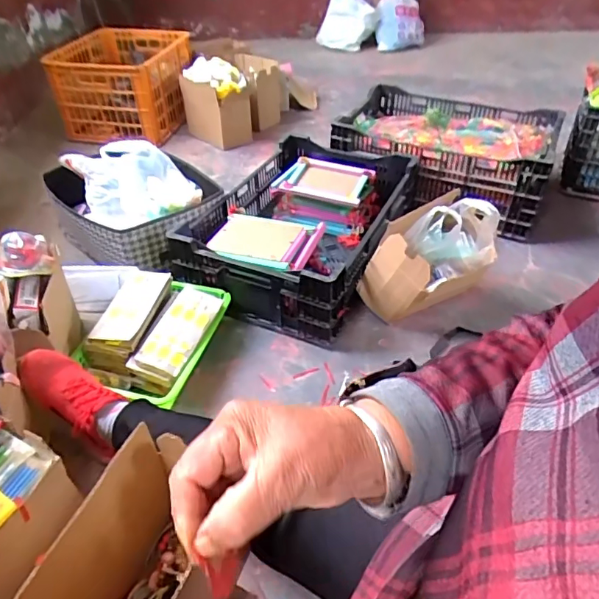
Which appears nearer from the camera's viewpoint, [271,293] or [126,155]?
[271,293]

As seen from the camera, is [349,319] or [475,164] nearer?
[349,319]

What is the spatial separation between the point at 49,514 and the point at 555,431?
0.666 m

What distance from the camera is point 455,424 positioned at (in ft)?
0.957

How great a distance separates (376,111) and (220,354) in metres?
1.043

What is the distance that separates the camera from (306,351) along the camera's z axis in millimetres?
1081

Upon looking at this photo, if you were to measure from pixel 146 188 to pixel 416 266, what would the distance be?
0.756 metres

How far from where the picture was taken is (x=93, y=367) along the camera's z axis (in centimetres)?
99.6

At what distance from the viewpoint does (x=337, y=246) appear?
1.364 meters

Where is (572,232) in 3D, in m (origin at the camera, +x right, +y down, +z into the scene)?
(0.779, -0.192, 1.411)

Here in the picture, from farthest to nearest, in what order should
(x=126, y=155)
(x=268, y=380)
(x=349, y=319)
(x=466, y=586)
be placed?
1. (x=126, y=155)
2. (x=349, y=319)
3. (x=268, y=380)
4. (x=466, y=586)

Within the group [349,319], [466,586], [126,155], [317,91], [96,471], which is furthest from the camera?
[317,91]

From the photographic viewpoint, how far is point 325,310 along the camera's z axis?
1018 millimetres

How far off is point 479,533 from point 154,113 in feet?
7.211

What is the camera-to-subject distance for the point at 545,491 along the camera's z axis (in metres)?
0.210

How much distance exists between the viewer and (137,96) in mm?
2006

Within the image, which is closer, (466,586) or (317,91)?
(466,586)

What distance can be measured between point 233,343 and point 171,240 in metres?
0.281

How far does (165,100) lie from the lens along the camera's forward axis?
211.3 cm

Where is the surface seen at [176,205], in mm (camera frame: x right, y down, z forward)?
(-318, -243, 1285)

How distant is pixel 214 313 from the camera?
3.400ft

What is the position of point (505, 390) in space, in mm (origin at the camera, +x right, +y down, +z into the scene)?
(129, 57, 312)

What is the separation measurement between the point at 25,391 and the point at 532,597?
0.845 m
